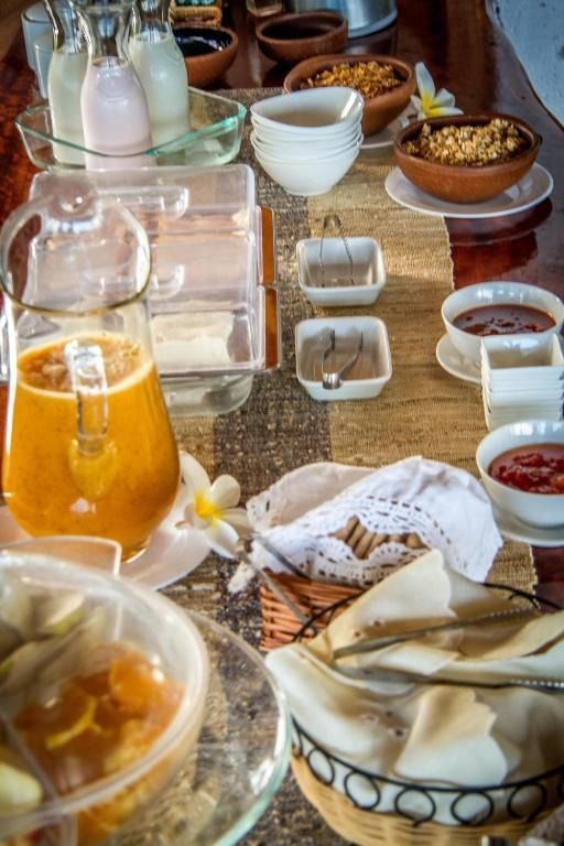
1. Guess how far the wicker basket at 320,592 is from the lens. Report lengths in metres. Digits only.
1.51
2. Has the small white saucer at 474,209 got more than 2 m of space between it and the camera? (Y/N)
Y
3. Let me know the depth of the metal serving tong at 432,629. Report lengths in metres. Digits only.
1.43
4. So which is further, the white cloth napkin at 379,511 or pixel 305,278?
pixel 305,278
